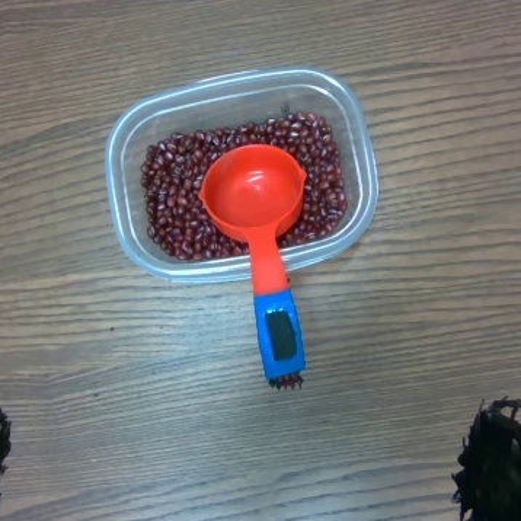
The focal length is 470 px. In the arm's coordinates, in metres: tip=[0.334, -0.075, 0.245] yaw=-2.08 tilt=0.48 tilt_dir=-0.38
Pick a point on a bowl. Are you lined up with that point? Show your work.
Bowl: at (226, 101)
Going straight down, the gripper lands at: (262, 338)
Offset right in the picture: about -0.024 m
Offset up in the picture: about 0.142 m
Picture right, in the arm's axes = (cos(yaw), sin(yaw)) = (cos(-2.08), sin(-2.08)) = (-0.487, -0.873)
Picture up, in the arm's axes = (-sin(yaw), cos(yaw)) = (0.873, -0.487)
Move = offset right * picture right + offset up * picture up = -0.024 * (-0.487, -0.873) + 0.142 * (0.873, -0.487) = (0.136, -0.048) m
Goal = tip + move = (0.334, -0.075) + (0.136, -0.048) = (0.470, -0.123) m
Distance to move = sqrt(0.136^2 + (-0.048)^2) = 0.144 m
Lined up (within 0.02 m)? 0.144 >= 0.02, so no
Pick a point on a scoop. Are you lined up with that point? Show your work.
Scoop: at (255, 176)
Going straight down, the gripper lands at: (262, 338)
Offset right in the picture: about -0.007 m
Offset up in the picture: about 0.101 m
Picture right, in the arm's axes = (cos(yaw), sin(yaw)) = (cos(-2.08), sin(-2.08)) = (-0.487, -0.873)
Picture up, in the arm's axes = (-sin(yaw), cos(yaw)) = (0.873, -0.487)
Move = offset right * picture right + offset up * picture up = -0.007 * (-0.487, -0.873) + 0.101 * (0.873, -0.487) = (0.092, -0.043) m
Goal = tip + move = (0.334, -0.075) + (0.092, -0.043) = (0.426, -0.118) m
Distance to move = sqrt(0.092^2 + (-0.043)^2) = 0.102 m
Lined up (within 0.02 m)? 0.102 >= 0.02, so no
